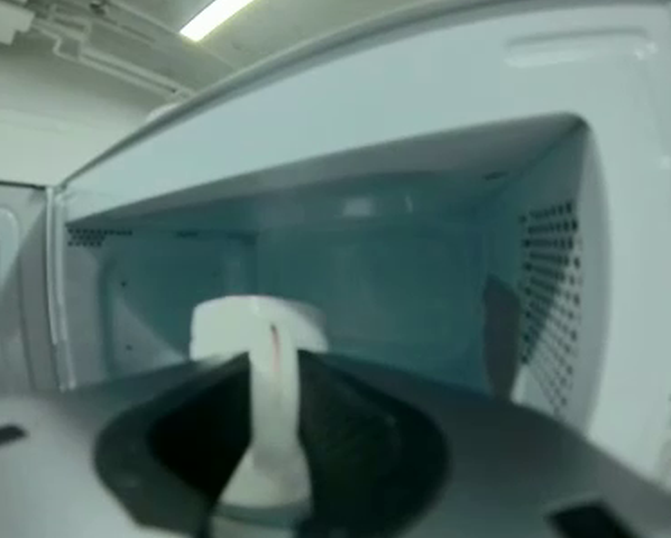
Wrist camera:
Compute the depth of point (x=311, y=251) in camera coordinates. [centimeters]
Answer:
35.3
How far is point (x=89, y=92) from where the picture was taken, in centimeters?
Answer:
176.4
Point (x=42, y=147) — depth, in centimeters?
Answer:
145.8
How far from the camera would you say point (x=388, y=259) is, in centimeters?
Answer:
32.1
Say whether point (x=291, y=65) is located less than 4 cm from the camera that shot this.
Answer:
no
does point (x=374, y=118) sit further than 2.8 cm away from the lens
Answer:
yes
